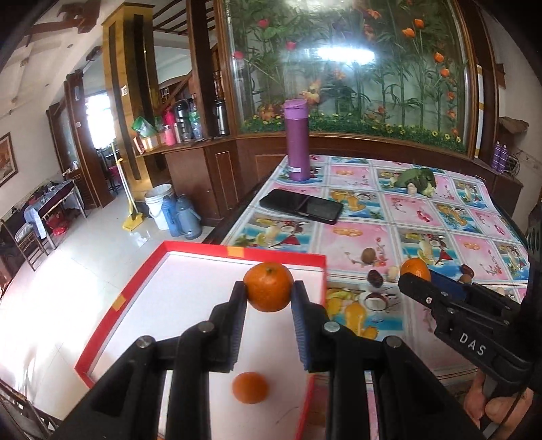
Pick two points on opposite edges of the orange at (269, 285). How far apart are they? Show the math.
True size ≈ 3.0 cm
Opposite edges: (263, 262), (276, 312)
Apparent size = sqrt((276 - 263)^2 + (312 - 262)^2) = 52 px
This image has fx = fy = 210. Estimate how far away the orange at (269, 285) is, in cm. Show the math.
Depth = focal length * true size / apparent size = 210 * 3.0 / 52 = 12.1 cm
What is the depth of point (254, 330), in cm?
20.8
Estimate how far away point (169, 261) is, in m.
0.315
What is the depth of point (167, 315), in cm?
23.0
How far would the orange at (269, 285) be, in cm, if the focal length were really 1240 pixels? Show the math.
Depth = focal length * true size / apparent size = 1240 * 3.0 / 52 = 71.5 cm
